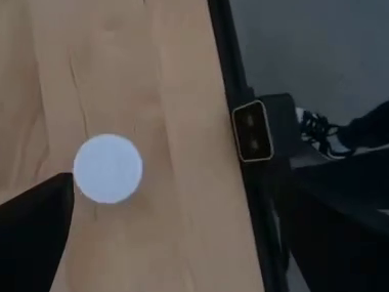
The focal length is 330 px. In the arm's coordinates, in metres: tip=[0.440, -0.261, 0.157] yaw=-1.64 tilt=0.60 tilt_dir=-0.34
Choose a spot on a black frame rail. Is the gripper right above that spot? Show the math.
Black frame rail: pixel (229, 70)
Spot straight below the gripper: (128, 203)
Offset right in the image: about 0.087 m
Offset up in the image: about 0.114 m
Image right, in the arm's axes = (cos(yaw), sin(yaw)) = (cos(-1.64), sin(-1.64)) = (-0.069, -0.998)
Image up, in the arm's axes = (-sin(yaw), cos(yaw)) = (0.998, -0.069)
Move = offset right * image right + offset up * image up = 0.087 * (-0.069, -0.998) + 0.114 * (0.998, -0.069) = (0.108, -0.095) m
Target = tip + move = (0.440, -0.261) + (0.108, -0.095) = (0.548, -0.356) m
Length of the move = sqrt(0.108^2 + (-0.095)^2) = 0.144 m
Lined up (within 0.02 m)? 0.144 >= 0.02, so no
